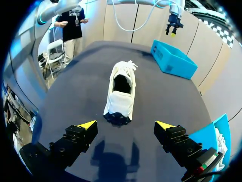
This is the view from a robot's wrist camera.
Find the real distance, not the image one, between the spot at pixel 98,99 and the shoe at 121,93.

15 cm

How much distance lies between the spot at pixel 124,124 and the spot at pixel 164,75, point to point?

38 cm

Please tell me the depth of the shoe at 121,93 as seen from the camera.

17 cm

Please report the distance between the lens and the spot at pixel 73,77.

34 cm

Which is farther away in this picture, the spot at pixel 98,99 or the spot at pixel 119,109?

The spot at pixel 98,99

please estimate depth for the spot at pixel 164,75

45 cm

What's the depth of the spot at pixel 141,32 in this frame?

130 cm

